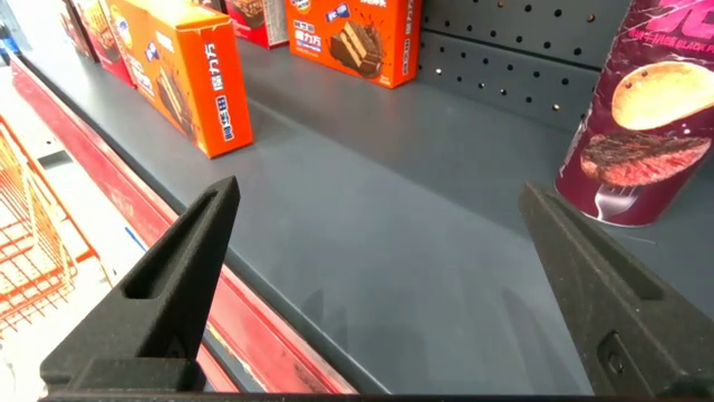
Prompt: What's the distance from my viewpoint to the purple can near x=642, y=123?
Response: 21 centimetres

Prompt: Is the shelf near x=401, y=247 farther from the camera than the perforated back panel near x=503, y=67, or is it the other way around?
Response: the perforated back panel

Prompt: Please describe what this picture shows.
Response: A two-fingered gripper faces a mostly empty grey store shelf with orange and red snack boxes on the left and a purple cylindrical container on the right.

Prompt: Which sits further from the lens, the spot at pixel x=483, y=216 or the spot at pixel x=384, y=82?
Response: the spot at pixel x=384, y=82

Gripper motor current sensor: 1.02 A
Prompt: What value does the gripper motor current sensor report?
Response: The gripper motor current sensor reports 1.02 A.

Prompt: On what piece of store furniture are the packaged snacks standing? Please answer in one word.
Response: Shelf

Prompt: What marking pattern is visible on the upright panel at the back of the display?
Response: Rows of small round holes

